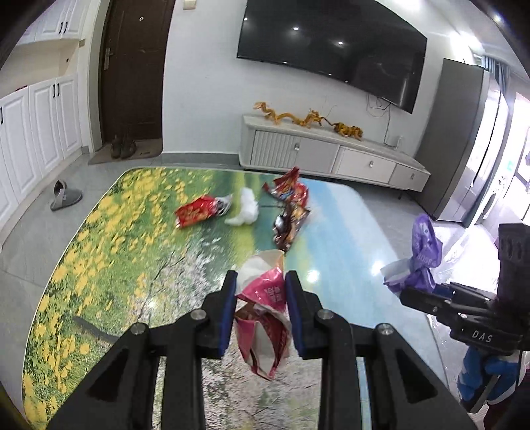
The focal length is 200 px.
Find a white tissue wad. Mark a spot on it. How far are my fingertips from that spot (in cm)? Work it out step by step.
Where the fingertips would meet: pixel (261, 275), depth: about 13.1 cm
White tissue wad: pixel (245, 207), depth: about 31.7 cm
Ahead = object depth - fingertip depth = 31.7 - 13.1 = 18.6 cm
Right of the fingertips: about -2.6 cm
Down from the fingertips: about -5.9 cm
Distance = sqrt(ahead^2 + right^2 + down^2) = sqrt(18.6^2 + (-2.6)^2 + (-5.9)^2) = 19.7 cm
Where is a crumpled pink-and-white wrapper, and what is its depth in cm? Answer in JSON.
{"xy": [265, 318], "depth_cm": 10.3}
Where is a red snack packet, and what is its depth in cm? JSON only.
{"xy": [195, 215], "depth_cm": 29.7}
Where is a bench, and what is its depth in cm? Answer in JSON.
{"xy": [139, 232], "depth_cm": 27.4}
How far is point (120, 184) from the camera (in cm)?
36.1
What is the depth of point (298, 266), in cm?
27.6
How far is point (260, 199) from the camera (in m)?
0.39
